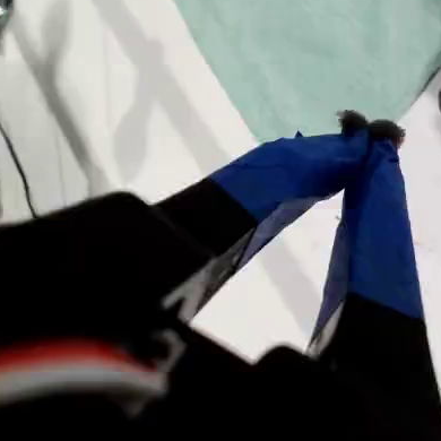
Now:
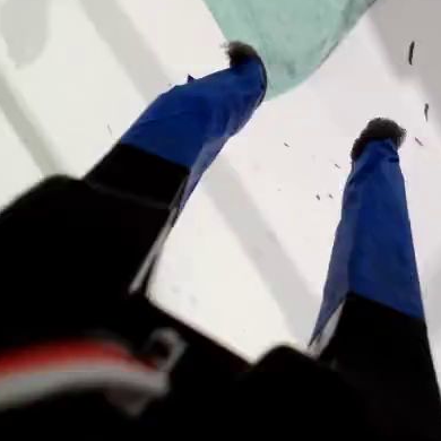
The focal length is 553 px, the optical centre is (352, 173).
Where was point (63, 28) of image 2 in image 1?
[159, 143]
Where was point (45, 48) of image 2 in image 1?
[146, 163]
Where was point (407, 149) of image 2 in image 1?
out of view
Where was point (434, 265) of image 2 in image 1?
out of view
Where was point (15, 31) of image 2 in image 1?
[124, 153]
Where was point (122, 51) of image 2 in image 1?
[202, 154]
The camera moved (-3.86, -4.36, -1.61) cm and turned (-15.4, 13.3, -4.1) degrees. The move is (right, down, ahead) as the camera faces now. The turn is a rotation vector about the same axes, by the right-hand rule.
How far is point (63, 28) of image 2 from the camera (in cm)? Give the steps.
In image 1: (159, 143)
Lens distortion: small
Corrected for the turn = (159, 143) rotated by (15.4, -13.3, 4.1) degrees = (-10, -49)
Shift in y = -49 − 28 = -77 px
Pixels from centre = -49 − 173 = -222 px
Depth = (focal length × move down − pixels from centre × move ahead) ÷ shift = (553 × (-4.36) − (-222) × (-1.61)) ÷ (-77) = (-2411.08 − 357.42) ÷ (-77) = -2768.5 ÷ (-77) = 36.0 cm
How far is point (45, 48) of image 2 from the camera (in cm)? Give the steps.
In image 1: (146, 163)
Lens distortion: small
Corrected for the turn = (146, 163) rotated by (15.4, -13.3, 4.1) degrees = (-26, -25)
Shift in y = -25 − 48 = -73 px
Pixels from centre = -25 − 173 = -198 px
Depth = (focal length × move down − pixels from centre × move ahead) ÷ shift = (553 × (-4.36) − (-198) × (-1.61)) ÷ (-73) = (-2411.08 − 318.78) ÷ (-73) = -2729.86 ÷ (-73) = 37.4 cm
